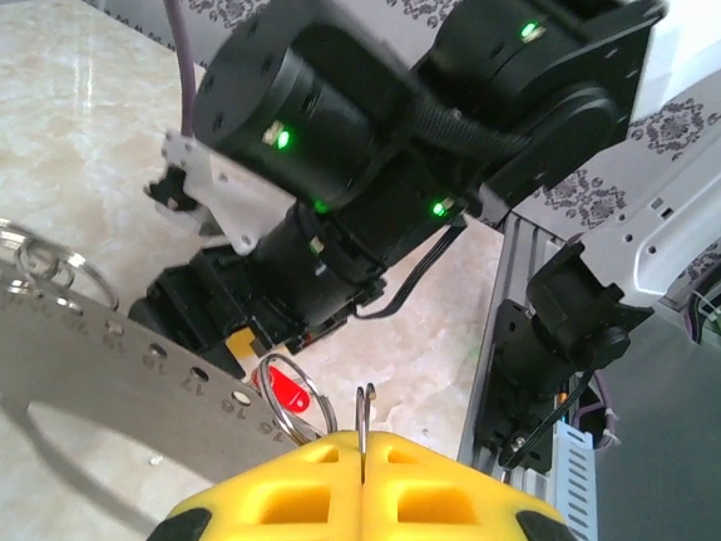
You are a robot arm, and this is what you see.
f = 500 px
Is the separation between the surface at (276,88) and the camera under 0.36 m? -> yep
Is the separation between the surface at (697,500) and the camera under 0.86 m? -> yep
Is the separation between the surface at (98,465) and the camera under 0.5 m? -> yep
Is the separation between the surface at (197,43) and the camera under 1 m? -> yep
